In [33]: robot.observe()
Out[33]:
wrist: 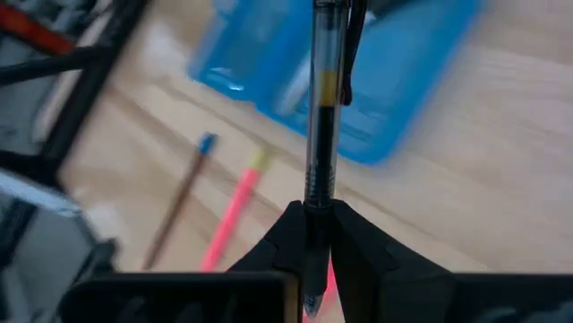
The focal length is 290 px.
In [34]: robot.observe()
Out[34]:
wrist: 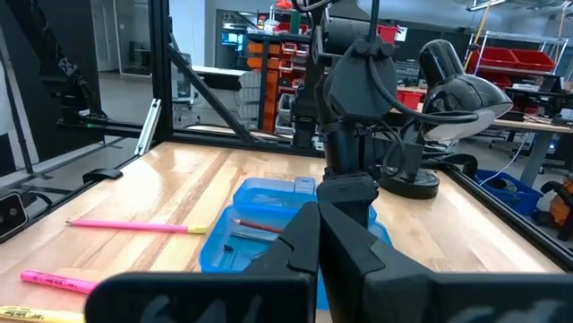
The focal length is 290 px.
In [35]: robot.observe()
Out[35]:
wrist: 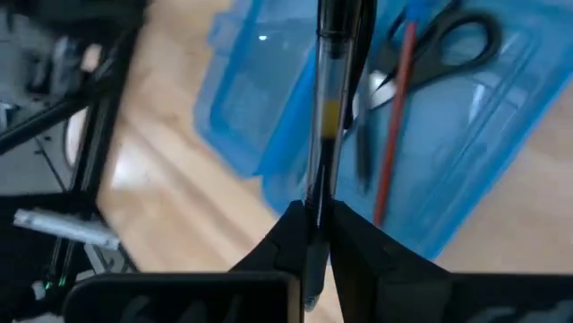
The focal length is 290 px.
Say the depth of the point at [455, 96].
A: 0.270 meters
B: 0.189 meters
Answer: B
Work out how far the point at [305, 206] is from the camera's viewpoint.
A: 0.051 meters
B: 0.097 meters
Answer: B
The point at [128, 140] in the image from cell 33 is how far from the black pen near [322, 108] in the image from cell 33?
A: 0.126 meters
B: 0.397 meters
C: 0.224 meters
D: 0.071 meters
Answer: B
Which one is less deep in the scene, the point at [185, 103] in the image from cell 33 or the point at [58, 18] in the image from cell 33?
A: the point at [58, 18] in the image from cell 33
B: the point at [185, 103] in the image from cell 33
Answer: B
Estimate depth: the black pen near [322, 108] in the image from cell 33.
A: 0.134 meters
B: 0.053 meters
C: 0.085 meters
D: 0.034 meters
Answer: C
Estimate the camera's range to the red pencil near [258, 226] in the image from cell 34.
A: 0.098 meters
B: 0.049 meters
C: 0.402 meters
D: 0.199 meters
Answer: C
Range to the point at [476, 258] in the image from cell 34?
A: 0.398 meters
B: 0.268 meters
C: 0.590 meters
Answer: A
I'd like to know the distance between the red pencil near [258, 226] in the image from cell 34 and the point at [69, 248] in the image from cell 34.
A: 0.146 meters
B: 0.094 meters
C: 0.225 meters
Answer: C
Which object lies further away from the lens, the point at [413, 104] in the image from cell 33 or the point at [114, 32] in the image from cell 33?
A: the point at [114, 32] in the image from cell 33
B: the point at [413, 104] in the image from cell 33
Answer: A
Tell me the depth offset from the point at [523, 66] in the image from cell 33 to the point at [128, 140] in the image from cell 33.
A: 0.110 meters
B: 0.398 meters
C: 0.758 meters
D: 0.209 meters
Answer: D
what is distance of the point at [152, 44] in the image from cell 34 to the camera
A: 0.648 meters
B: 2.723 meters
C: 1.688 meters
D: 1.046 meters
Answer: A
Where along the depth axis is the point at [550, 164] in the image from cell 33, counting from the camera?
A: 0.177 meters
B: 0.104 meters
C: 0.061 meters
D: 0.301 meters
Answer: A
